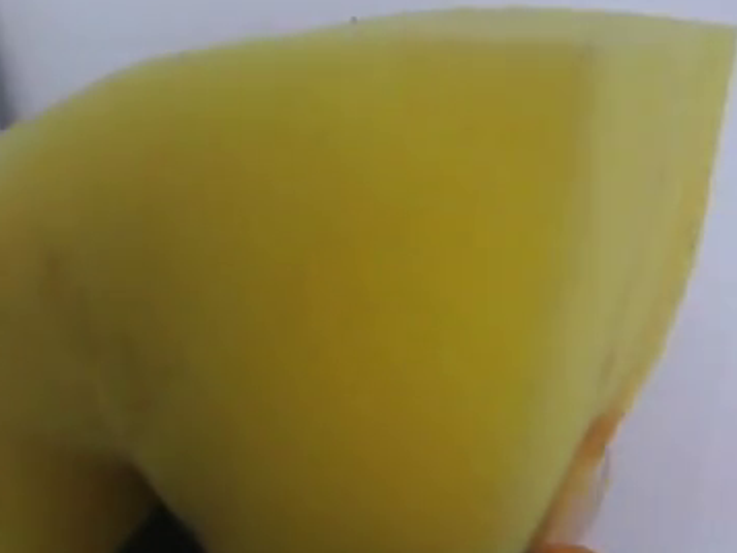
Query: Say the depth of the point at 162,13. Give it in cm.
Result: 21
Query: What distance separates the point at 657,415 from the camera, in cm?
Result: 19
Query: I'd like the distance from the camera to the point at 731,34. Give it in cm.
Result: 18
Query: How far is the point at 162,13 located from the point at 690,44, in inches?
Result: 4
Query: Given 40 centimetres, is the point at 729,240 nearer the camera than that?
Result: yes
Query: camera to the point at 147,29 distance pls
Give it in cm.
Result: 21
